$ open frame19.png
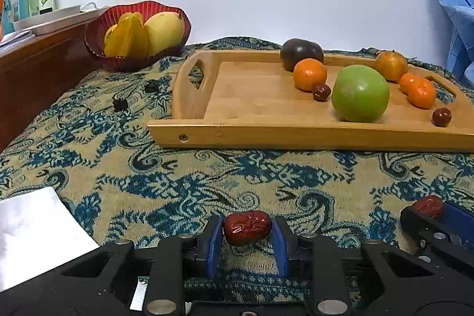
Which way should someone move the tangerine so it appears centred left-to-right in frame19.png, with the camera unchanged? Left.
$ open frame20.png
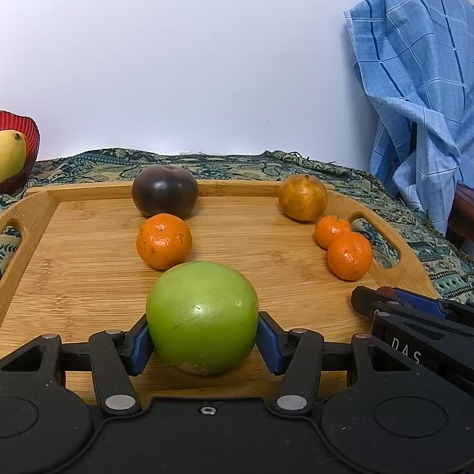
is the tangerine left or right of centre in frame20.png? Left.
